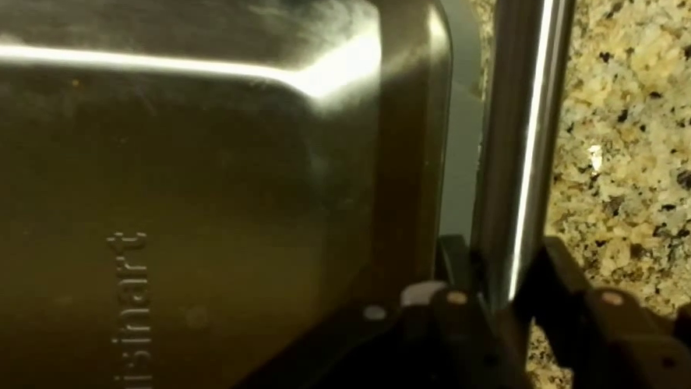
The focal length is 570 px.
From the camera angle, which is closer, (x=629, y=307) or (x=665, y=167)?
(x=629, y=307)

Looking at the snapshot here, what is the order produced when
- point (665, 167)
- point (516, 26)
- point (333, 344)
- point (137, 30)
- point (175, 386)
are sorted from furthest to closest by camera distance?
point (665, 167), point (175, 386), point (137, 30), point (516, 26), point (333, 344)

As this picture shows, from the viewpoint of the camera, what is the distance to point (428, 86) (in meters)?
0.21

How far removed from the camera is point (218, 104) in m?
0.19

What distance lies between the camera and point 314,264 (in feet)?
0.68

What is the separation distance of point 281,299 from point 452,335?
0.11 m

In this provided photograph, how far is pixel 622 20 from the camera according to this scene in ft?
1.09

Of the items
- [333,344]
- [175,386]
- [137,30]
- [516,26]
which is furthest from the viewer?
[175,386]

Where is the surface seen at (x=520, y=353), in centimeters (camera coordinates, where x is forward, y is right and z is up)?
(15.3, 4.9, -4.4)

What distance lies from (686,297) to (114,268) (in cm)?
36.1

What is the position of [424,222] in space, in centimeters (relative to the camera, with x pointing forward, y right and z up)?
(22.0, 3.1, -1.1)

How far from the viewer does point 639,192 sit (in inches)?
14.00

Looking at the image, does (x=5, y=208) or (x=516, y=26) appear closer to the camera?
(x=516, y=26)

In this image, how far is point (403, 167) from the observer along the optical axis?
21.0 centimetres

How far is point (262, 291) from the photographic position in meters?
0.20

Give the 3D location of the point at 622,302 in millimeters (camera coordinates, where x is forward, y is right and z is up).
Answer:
(120, 61, -24)

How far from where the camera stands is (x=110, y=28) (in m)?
0.19

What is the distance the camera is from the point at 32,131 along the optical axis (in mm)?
188

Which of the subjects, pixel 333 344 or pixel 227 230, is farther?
pixel 227 230

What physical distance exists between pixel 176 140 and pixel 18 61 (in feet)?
0.16

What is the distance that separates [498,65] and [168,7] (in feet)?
0.35

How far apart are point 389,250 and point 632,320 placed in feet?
0.36

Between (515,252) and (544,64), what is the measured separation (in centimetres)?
4.9
